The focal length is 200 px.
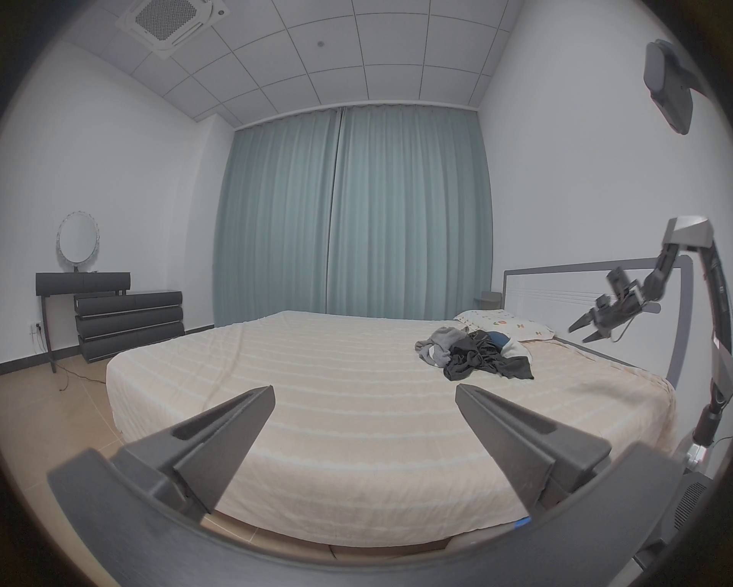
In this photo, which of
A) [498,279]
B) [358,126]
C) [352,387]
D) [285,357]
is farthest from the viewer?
[358,126]

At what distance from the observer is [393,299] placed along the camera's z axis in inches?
75.90

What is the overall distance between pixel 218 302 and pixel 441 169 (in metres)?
3.101

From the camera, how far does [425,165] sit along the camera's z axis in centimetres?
182.9

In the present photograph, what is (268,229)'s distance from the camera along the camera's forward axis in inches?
80.77

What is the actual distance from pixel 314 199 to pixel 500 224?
6.308 feet

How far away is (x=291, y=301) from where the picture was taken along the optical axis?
204.6 cm

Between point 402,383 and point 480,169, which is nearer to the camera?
point 402,383

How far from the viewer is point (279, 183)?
201.7cm

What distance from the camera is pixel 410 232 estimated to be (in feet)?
6.174

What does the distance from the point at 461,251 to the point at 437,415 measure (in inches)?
70.50

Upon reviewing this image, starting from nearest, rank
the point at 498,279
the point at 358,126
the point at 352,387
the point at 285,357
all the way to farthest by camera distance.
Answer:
the point at 352,387, the point at 285,357, the point at 498,279, the point at 358,126

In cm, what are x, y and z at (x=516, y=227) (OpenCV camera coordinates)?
(126.3, -55.4, 136.6)

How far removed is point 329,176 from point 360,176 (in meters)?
0.337

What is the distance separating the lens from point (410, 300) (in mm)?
1909

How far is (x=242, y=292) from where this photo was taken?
7.014 ft

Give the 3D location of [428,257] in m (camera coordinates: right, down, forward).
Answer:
(0.617, -0.356, 1.874)

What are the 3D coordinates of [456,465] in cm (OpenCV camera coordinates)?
(15.5, 29.6, 25.3)

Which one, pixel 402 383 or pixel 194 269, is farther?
pixel 194 269

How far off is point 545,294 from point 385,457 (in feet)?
4.479

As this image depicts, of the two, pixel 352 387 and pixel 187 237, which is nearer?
pixel 352 387

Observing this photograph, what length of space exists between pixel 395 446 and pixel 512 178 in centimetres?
204.4

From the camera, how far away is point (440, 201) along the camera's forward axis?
6.009 ft
